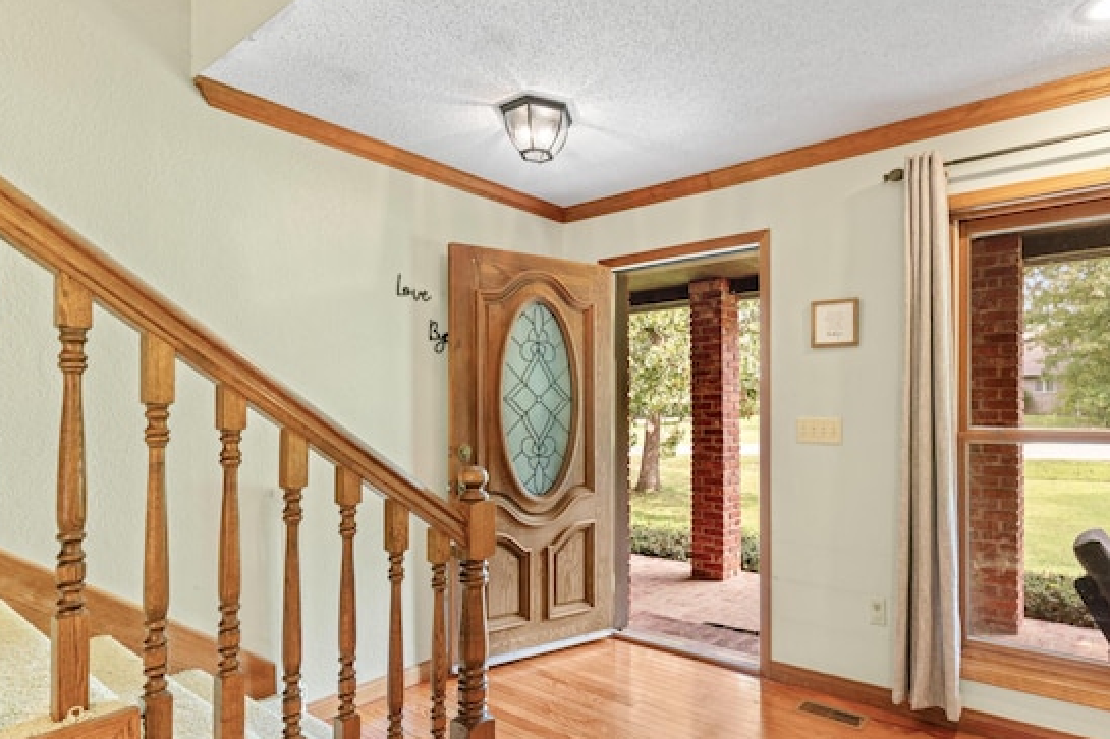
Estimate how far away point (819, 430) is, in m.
3.035
